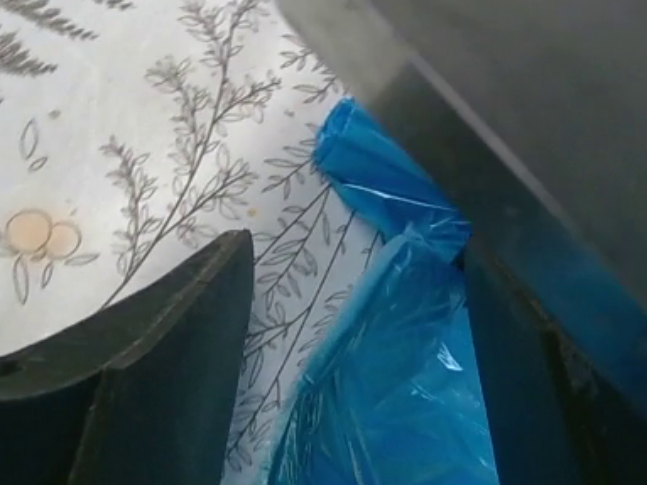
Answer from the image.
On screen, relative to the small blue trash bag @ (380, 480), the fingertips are higher.
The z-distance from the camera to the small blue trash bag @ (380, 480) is 5.6 in.
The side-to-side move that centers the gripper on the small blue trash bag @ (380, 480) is 0.2 in right.
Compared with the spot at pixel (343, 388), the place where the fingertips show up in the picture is higher.
